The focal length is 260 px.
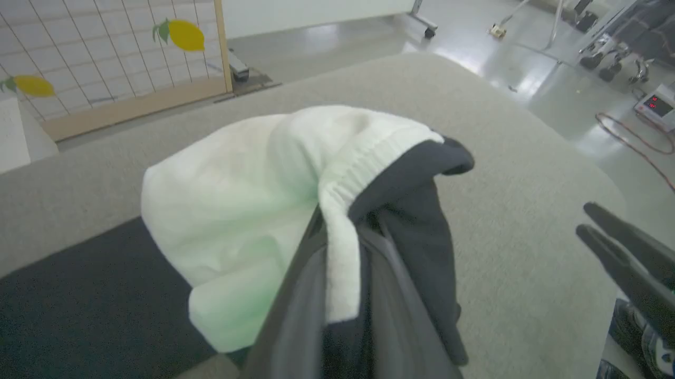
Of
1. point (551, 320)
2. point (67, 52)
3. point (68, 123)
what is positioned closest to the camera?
point (551, 320)

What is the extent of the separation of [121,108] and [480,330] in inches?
35.11

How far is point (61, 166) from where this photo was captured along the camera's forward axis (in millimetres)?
215

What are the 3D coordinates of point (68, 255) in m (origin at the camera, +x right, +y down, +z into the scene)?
(-0.186, 0.054, 0.172)

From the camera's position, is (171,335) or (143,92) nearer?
(171,335)

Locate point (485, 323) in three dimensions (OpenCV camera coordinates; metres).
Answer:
(0.134, 0.130, 0.226)

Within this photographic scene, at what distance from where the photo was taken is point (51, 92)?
551mm

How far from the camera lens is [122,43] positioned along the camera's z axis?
57.2 cm

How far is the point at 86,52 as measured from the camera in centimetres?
54.2

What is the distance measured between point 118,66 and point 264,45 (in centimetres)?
55.6

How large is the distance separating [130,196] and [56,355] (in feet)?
0.378

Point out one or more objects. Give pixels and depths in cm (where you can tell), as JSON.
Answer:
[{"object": "wood-framed grid panel", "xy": [106, 57], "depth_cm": 57.3}, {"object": "cable", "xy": [645, 157]}, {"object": "garment", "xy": [237, 210]}, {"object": "white ribbed band", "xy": [342, 252]}]

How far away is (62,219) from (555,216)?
0.526 m

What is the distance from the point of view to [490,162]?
372 millimetres

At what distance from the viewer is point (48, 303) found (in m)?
0.153

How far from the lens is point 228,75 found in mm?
789

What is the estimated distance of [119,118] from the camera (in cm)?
69.2
